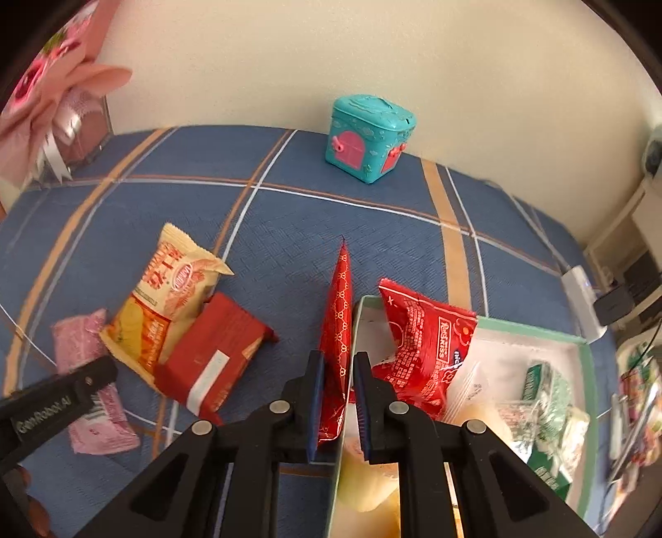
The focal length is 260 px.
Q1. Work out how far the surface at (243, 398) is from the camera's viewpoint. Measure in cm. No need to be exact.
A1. About 14 cm.

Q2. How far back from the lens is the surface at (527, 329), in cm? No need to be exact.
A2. About 18 cm.

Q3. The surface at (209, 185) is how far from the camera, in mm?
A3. About 226 mm.

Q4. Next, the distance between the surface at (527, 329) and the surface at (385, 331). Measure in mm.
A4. About 136 mm.

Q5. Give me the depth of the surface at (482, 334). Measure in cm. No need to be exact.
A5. About 19 cm.

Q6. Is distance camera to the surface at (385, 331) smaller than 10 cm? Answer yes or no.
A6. No.

